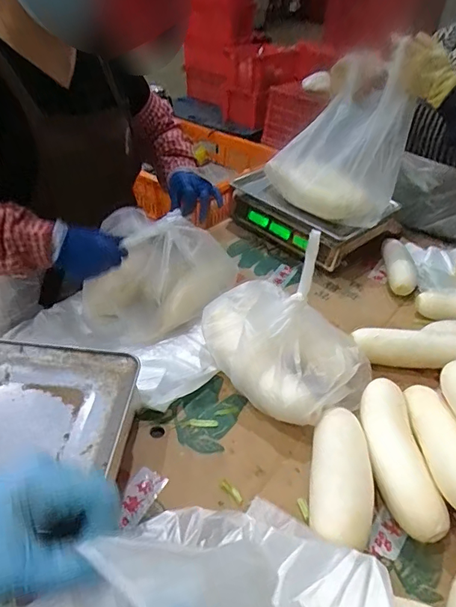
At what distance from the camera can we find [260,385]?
0.642 metres

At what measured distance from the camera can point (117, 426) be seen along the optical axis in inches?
19.95

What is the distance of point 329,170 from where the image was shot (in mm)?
885

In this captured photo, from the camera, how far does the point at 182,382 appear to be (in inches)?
26.83

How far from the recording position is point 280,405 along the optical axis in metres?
0.621

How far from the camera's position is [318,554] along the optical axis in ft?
1.430

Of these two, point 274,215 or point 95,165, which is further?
point 274,215

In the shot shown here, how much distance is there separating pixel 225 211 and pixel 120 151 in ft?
1.071

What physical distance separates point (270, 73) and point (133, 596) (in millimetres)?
2573

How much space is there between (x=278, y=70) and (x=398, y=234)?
1682 mm

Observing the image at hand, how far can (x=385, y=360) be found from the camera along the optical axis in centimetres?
75.3

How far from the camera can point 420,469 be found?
1.804ft

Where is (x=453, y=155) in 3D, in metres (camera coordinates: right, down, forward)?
(0.477, -0.314, 0.949)

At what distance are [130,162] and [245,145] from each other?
1.802 ft

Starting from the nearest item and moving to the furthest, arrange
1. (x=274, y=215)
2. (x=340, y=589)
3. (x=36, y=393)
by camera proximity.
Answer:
(x=340, y=589) < (x=36, y=393) < (x=274, y=215)

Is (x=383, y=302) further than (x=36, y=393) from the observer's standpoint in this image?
Yes

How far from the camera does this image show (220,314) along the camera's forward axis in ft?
2.392

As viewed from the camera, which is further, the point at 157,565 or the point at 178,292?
the point at 178,292

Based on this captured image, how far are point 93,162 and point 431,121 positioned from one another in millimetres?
681

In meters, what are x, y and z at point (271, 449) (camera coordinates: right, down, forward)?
(0.060, 0.206, 0.630)

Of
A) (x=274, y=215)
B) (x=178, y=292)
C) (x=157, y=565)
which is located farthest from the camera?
(x=274, y=215)

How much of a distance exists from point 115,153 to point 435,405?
2.111 feet

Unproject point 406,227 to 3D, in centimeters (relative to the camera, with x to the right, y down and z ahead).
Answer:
(42.3, -18.0, 106.1)
